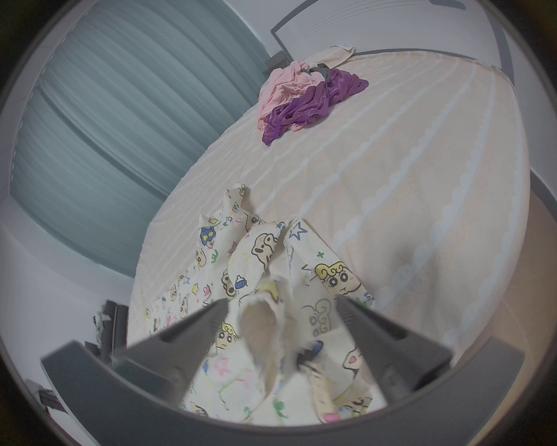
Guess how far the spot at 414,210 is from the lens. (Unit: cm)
Its depth is about 12.6 cm.
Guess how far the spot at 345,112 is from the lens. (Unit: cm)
Its depth is about 28.3 cm.
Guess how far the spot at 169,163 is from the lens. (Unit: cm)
Its depth is about 120.6 cm.
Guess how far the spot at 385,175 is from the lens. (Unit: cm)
Its depth is about 16.4 cm.
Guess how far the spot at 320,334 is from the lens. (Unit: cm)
Its depth is about 11.5 cm.
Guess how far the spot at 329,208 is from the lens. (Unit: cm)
Its depth is about 19.1 cm.
